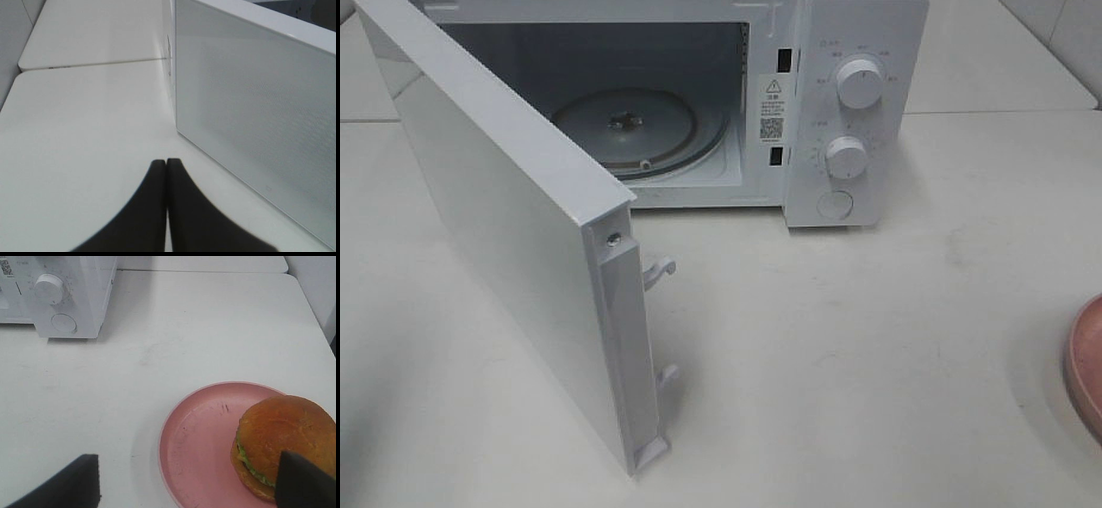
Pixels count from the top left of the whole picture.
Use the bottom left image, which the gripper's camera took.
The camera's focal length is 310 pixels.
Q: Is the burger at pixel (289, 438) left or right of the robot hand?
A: right
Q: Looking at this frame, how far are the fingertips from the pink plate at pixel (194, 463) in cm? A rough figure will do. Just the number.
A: 27
